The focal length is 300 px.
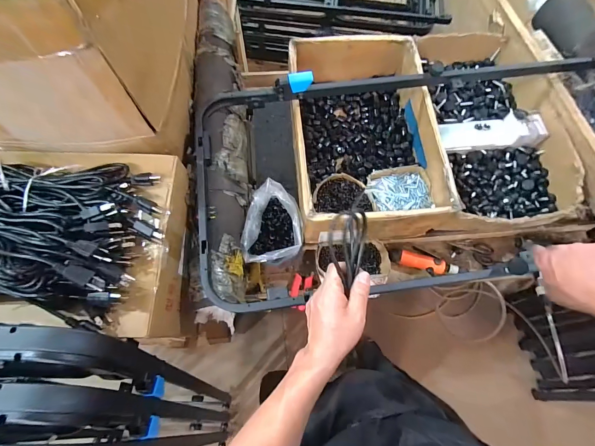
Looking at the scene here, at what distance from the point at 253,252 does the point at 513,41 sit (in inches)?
38.33

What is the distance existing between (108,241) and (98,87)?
24.3 cm

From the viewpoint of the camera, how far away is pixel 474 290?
4.504 ft

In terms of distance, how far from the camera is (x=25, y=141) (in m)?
0.56

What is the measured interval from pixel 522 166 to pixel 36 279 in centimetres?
110.5

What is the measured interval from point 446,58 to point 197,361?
4.923 feet

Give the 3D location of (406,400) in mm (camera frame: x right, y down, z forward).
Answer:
(189, 308, 523)

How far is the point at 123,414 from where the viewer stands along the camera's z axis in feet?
1.57

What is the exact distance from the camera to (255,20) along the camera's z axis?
1603mm

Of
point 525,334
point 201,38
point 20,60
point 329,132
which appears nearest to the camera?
point 20,60

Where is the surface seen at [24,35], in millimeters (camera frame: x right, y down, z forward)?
(-346, -237, 383)

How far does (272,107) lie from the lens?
0.95 meters

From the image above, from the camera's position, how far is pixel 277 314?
137.8cm

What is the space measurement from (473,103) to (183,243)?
3.037 ft

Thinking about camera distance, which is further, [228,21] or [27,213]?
[228,21]

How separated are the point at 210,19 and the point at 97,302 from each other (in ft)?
2.49

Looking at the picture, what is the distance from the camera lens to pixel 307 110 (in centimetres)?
89.2

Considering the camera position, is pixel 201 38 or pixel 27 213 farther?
pixel 201 38

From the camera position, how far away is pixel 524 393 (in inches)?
49.43

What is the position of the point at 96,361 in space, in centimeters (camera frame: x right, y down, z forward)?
(-30.3, 20.9, 45.6)

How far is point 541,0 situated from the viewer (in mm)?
952

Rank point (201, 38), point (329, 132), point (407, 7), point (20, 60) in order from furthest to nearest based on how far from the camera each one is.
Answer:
point (407, 7) > point (329, 132) > point (201, 38) > point (20, 60)

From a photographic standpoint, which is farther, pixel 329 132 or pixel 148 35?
pixel 329 132
